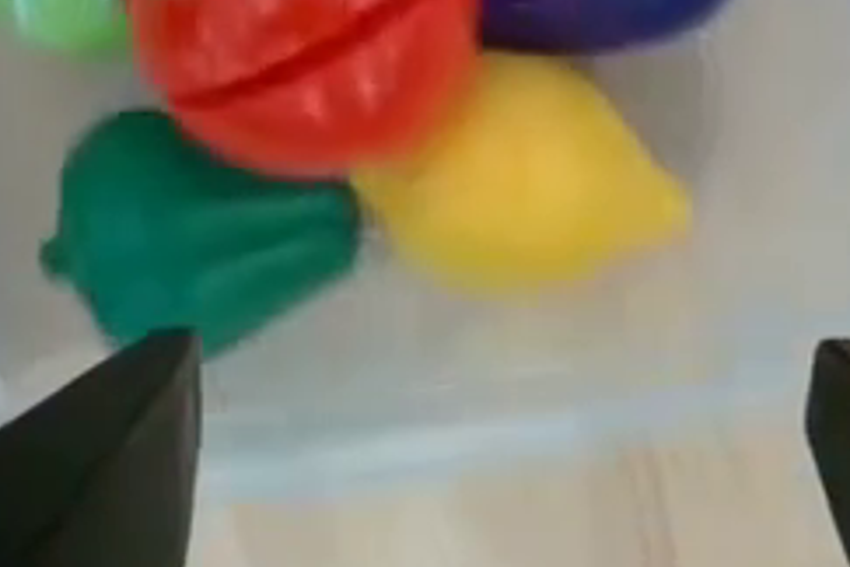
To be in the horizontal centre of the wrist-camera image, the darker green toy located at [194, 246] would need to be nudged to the right.
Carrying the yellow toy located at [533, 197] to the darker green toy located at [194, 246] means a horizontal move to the left in the frame.
